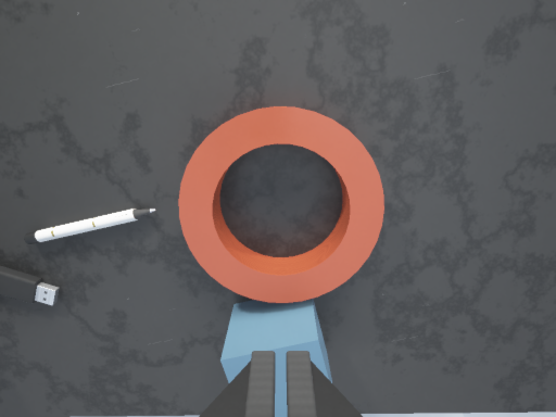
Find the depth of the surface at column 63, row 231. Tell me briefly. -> I'd say 8.2in.
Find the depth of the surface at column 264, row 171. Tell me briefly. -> I'd say 8.1in.
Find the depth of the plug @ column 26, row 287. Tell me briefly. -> I'd say 8.7in.
